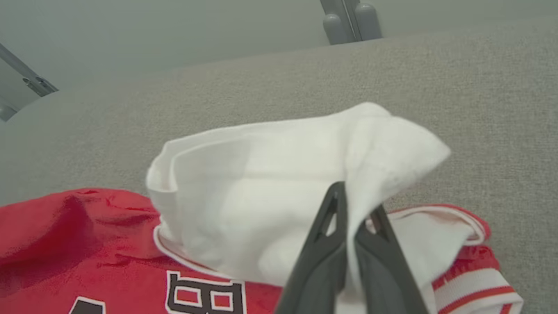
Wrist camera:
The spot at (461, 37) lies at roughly 0.29 m from the camera.
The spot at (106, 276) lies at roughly 0.27 m from the camera.
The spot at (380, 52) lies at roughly 0.32 m from the camera.
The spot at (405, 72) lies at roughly 0.28 m from the camera.
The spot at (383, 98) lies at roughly 0.27 m from the camera.
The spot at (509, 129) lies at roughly 0.20 m from the camera.
